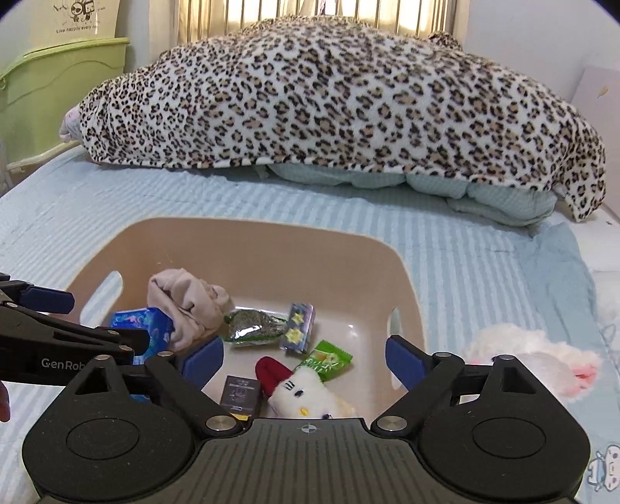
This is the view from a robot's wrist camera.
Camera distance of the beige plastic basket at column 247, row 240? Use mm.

296 mm.

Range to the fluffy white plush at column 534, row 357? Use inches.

6.1 in.

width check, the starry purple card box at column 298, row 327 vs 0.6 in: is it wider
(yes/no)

Yes.

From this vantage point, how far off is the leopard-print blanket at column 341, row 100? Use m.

0.457 m.

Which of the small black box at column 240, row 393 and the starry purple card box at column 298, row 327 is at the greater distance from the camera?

The starry purple card box.

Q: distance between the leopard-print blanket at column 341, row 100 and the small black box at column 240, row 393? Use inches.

19.1 in.

